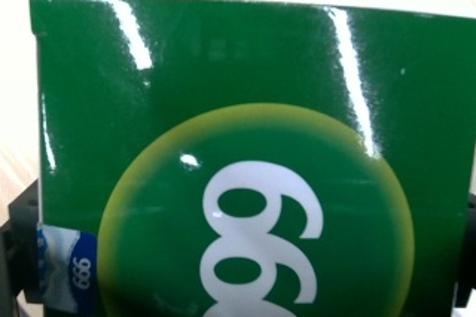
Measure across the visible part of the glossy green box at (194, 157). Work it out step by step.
Real span ~ 8.5 cm
Edge pixels: (42, 157), (472, 157)
Span in pixels = 472 - 42 = 430 px
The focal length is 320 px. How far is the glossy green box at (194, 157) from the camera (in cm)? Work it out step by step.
Distance from the camera = focal length * real span / span in pixels = 320 * 8.5 / 430 = 6.3 cm
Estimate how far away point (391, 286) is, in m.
0.067
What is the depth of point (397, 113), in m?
0.061
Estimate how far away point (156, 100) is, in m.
0.061
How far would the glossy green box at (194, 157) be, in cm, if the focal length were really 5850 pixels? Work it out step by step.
Distance from the camera = focal length * real span / span in pixels = 5850 * 8.5 / 430 = 115.6 cm
